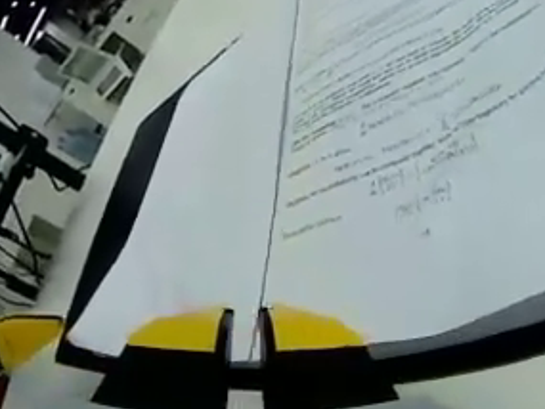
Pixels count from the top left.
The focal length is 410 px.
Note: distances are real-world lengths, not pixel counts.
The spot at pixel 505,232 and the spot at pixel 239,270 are 12.3 centimeters apart.
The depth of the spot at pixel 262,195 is 20.8 centimeters.
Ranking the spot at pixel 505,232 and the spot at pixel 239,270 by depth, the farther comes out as the spot at pixel 239,270.
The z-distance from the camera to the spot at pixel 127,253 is 31.9 centimeters.
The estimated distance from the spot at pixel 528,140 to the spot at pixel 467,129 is 2.5 centimeters.
